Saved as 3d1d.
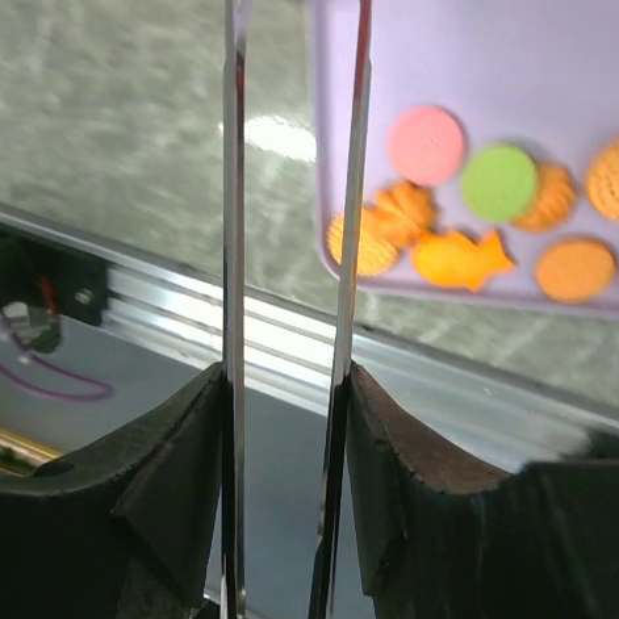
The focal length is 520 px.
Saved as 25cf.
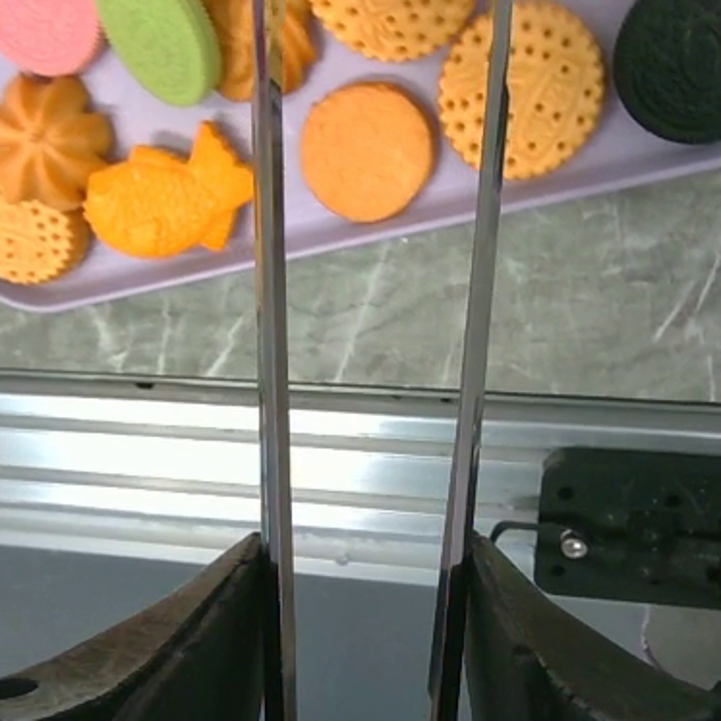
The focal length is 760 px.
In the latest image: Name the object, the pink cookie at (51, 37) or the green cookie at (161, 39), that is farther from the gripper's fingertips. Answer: the pink cookie
